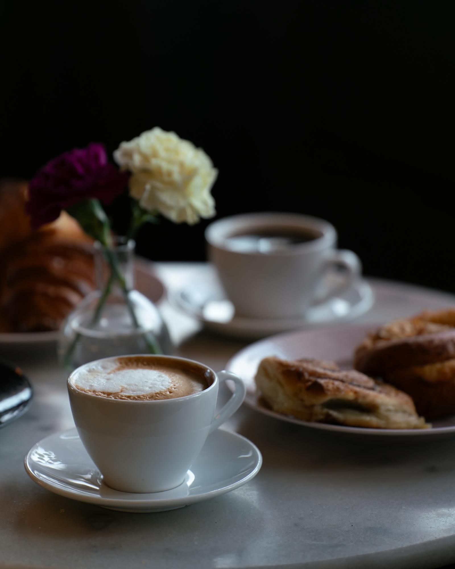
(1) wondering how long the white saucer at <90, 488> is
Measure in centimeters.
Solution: I'd say 13.3 cm.
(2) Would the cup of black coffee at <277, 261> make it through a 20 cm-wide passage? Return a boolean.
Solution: true
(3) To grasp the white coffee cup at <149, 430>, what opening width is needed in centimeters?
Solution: 9.0 cm
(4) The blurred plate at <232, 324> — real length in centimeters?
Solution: My estimate is 16.8 cm.
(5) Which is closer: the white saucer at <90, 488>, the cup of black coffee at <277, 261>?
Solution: The white saucer is closer.
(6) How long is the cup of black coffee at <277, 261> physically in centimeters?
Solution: I make the cup of black coffee at <277, 261> about 13.0 cm.
